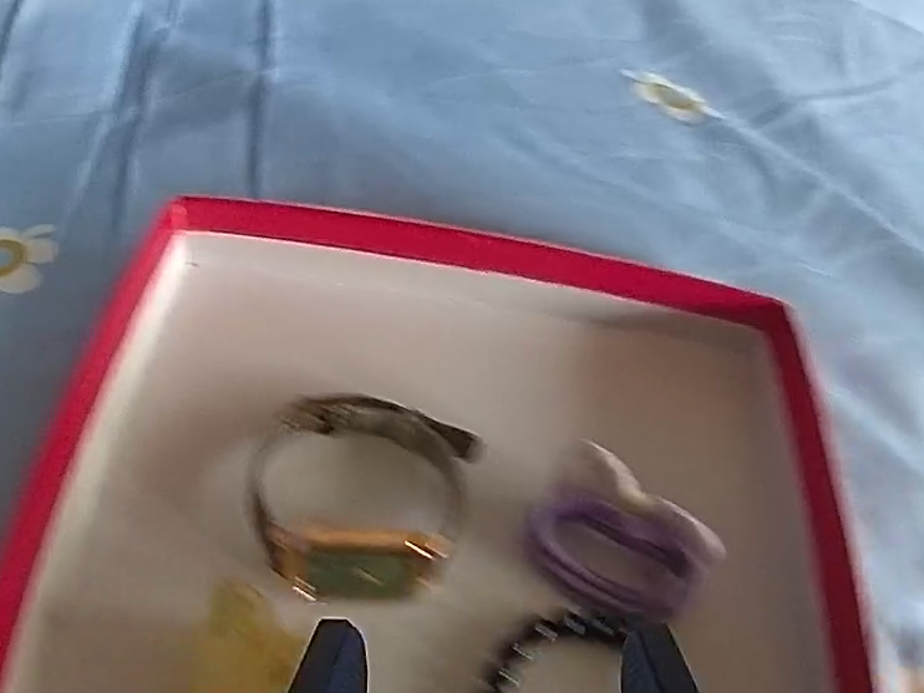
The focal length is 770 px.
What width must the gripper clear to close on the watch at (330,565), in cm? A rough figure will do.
To grasp the watch at (330,565), the gripper must open about 6 centimetres.
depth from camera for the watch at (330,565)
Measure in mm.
From the lens, the watch at (330,565) is about 179 millimetres away.
